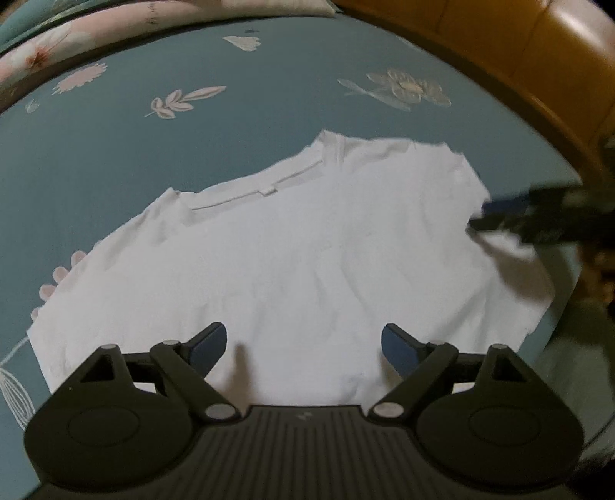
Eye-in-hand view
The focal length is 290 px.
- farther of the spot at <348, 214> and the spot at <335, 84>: the spot at <335, 84>
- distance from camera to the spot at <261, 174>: 27.6 cm
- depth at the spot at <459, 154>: 33.5 cm
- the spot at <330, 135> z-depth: 30.6 cm
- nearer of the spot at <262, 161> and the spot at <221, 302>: the spot at <221, 302>
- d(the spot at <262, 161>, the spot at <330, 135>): 8.5 cm
